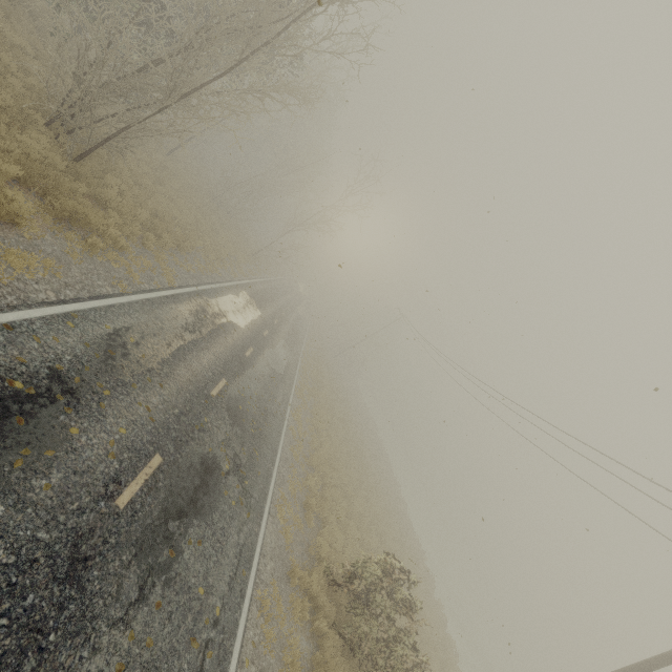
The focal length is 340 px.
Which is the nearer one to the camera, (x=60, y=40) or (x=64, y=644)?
(x=64, y=644)

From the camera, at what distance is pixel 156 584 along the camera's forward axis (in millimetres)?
5477

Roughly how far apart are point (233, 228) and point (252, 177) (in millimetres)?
4893

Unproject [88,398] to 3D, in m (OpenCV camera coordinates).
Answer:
(-4.61, 1.16, 6.26)

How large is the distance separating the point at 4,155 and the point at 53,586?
9.68m

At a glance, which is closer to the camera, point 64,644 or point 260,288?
point 64,644

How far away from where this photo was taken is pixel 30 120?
9891 millimetres

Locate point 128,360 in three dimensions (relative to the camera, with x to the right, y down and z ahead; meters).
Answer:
(-4.86, 0.58, 7.88)

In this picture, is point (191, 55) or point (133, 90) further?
point (133, 90)

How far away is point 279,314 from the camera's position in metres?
28.8

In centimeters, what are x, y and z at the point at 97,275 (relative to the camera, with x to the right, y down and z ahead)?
(-638, -161, 898)

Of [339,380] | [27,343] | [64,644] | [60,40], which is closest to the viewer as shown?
[64,644]

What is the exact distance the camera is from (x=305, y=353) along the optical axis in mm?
31094

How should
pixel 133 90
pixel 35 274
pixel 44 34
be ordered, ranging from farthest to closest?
pixel 44 34 > pixel 133 90 > pixel 35 274

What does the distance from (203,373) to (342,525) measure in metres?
9.68

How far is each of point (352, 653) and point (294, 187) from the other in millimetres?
32600

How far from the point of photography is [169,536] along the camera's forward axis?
6.21 metres

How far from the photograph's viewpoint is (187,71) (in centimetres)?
1025

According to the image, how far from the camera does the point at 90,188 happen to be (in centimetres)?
1049
